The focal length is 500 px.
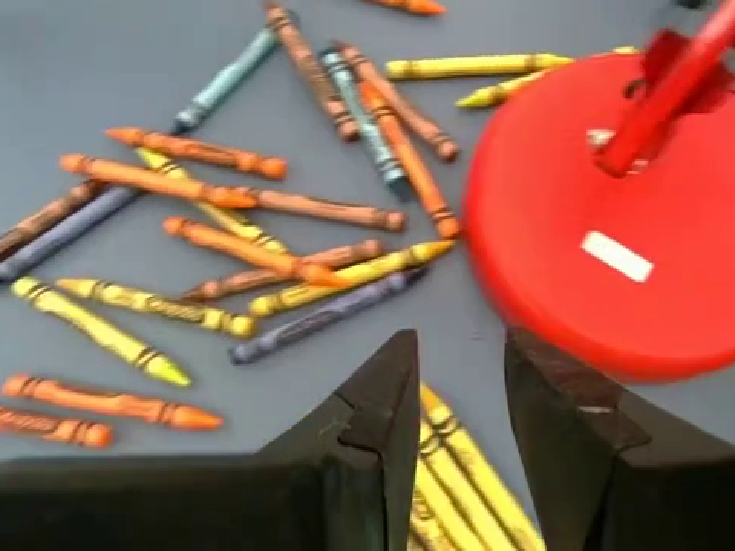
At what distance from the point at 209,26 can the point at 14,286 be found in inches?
6.30

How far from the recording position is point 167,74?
267 mm

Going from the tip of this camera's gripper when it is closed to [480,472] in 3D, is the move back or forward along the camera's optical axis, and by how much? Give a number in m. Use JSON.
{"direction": "forward", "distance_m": 0.083}

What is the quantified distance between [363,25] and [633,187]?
0.16m

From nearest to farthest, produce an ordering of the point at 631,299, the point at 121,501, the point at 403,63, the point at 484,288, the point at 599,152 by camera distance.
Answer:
the point at 121,501
the point at 599,152
the point at 631,299
the point at 484,288
the point at 403,63

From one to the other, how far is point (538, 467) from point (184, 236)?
19.5cm

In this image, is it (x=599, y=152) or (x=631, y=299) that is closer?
(x=599, y=152)

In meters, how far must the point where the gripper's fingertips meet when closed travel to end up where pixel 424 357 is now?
0.11

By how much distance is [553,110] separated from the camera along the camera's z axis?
210 millimetres

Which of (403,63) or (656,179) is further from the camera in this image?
(403,63)

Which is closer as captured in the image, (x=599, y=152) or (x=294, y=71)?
(x=599, y=152)

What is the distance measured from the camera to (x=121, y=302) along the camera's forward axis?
229mm

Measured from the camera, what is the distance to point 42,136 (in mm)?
264

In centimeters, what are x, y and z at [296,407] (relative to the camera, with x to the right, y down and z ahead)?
(-2.9, 5.5, 21.2)

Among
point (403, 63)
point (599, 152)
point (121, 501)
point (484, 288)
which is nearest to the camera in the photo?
point (121, 501)

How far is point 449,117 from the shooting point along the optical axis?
0.24m

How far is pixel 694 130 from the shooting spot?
19.9 cm

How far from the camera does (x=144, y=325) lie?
0.23 metres

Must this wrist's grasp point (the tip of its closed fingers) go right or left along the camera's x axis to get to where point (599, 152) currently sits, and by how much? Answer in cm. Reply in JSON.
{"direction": "right", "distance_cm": 5.7}

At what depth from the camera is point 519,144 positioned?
0.21m

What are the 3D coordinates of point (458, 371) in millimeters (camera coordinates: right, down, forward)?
(39, 41, 209)

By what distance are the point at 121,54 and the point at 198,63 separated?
0.04 metres

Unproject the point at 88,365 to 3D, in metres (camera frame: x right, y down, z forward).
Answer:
(-0.120, 0.039, 0.228)

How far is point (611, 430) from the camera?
2.37 inches

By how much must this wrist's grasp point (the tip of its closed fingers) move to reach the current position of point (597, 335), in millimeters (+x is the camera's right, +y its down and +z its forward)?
(66, 4, 73)

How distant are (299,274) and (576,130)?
0.13m
